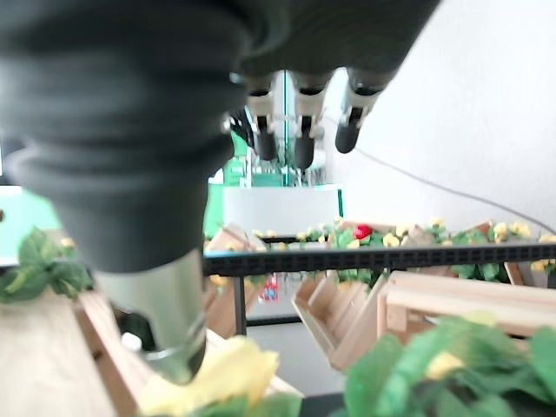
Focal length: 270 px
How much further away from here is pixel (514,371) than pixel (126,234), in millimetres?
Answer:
about 55 millimeters
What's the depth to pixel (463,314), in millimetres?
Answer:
about 283 millimeters
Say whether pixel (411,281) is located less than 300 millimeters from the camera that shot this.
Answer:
nope
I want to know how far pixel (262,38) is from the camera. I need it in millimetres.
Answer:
about 65 millimeters
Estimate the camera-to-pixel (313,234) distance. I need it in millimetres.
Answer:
about 1078 millimeters
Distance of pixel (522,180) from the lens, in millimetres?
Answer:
about 827 millimeters
